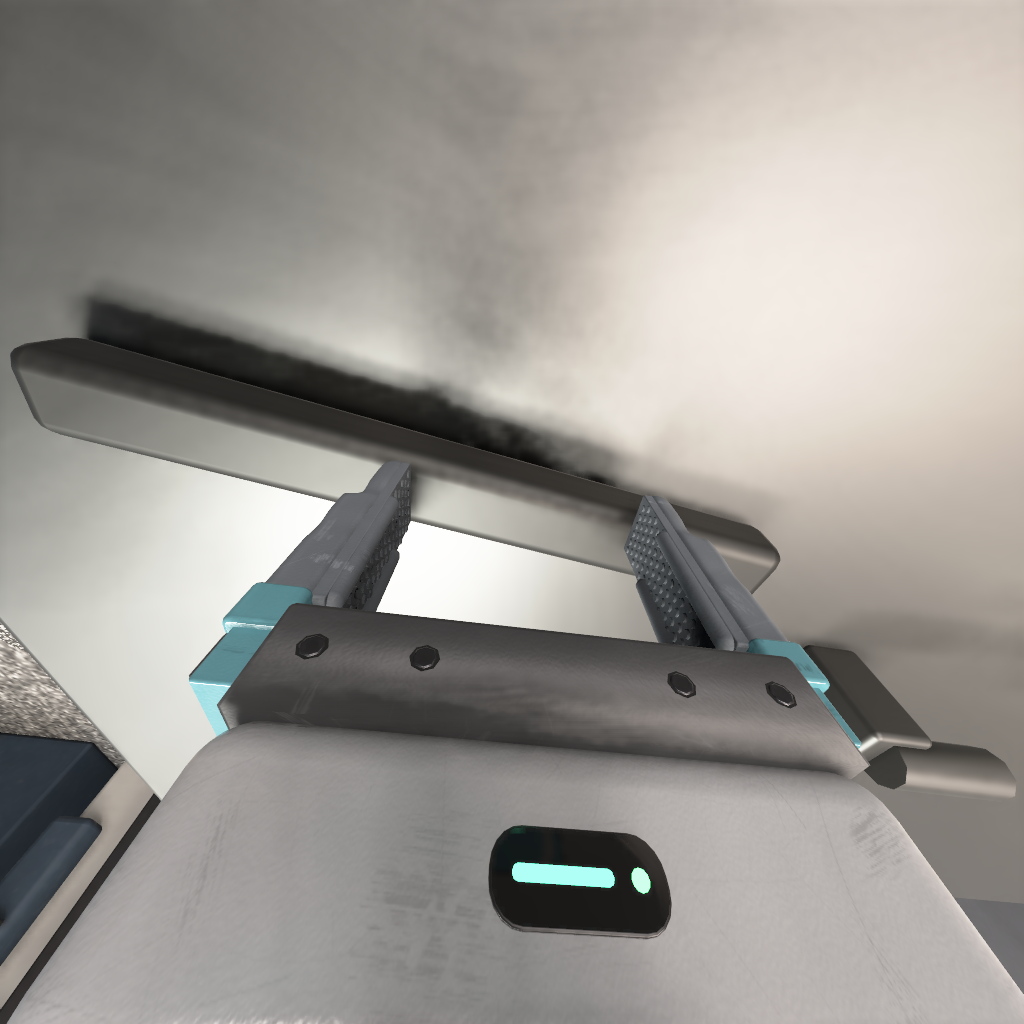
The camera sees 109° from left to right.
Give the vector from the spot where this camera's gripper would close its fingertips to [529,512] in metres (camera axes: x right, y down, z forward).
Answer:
(0.002, 0.002, 0.001)

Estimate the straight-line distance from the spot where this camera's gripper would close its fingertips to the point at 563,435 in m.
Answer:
0.040

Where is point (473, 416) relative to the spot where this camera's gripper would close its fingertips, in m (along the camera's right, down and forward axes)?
(-0.022, -0.041, 0.009)

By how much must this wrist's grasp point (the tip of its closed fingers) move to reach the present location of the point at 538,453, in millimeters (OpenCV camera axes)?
(7, -26, 18)

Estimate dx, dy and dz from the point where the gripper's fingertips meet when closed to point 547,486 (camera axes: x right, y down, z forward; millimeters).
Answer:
(10, -9, 1)

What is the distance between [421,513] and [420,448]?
2.8cm

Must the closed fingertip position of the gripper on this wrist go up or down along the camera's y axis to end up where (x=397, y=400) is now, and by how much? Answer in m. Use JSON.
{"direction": "up", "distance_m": 0.047}

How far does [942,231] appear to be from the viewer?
0.404 ft

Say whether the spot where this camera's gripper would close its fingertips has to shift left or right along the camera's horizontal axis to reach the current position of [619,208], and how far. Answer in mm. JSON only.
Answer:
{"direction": "right", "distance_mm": 31}

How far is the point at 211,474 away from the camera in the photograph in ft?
0.598

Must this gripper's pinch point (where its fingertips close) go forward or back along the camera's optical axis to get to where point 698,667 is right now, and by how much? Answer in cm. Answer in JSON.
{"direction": "back", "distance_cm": 8.9}

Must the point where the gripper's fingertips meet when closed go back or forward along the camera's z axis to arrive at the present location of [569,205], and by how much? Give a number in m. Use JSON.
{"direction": "back", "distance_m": 0.032}

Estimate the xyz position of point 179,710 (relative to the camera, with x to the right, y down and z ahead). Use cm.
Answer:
(-28.4, 17.0, 31.0)

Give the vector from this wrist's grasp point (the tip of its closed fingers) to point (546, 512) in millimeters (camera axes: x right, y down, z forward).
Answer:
(10, 2, 1)

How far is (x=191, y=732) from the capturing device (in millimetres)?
331

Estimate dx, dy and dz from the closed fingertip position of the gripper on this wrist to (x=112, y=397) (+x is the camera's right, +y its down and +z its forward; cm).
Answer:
(-15.0, -4.0, -2.2)

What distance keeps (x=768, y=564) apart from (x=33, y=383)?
0.300 meters

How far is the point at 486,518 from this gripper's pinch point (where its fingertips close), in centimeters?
1.7

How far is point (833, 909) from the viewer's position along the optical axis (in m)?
0.039
